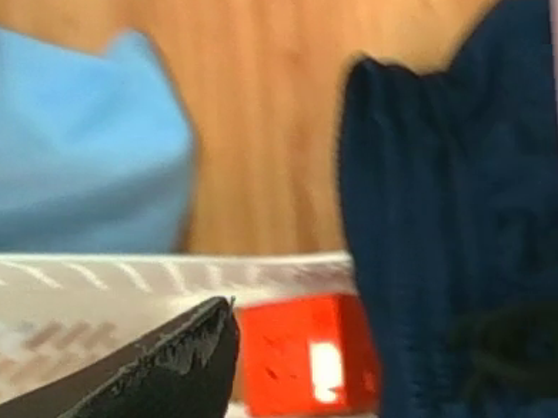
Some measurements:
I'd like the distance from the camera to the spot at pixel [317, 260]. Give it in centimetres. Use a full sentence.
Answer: The spot at pixel [317, 260] lies at roughly 45.2 cm from the camera.
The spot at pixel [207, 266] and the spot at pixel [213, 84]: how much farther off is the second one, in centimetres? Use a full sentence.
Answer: The difference in camera distance, the spot at pixel [213, 84] minus the spot at pixel [207, 266], is 17.4 cm.
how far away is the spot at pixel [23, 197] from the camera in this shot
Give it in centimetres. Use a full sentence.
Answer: Relative to the camera, the spot at pixel [23, 197] sits at a depth of 52.9 cm.
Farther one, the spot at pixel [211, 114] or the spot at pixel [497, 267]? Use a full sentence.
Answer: Measured from the camera, the farther of the spot at pixel [211, 114] and the spot at pixel [497, 267] is the spot at pixel [211, 114].
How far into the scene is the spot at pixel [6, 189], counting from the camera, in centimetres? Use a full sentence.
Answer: By my estimate, the spot at pixel [6, 189] is 53.7 cm from the camera.
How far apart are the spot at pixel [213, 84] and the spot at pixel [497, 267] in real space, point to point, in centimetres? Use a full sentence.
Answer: Measured point to point, the spot at pixel [213, 84] and the spot at pixel [497, 267] are 28.5 cm apart.
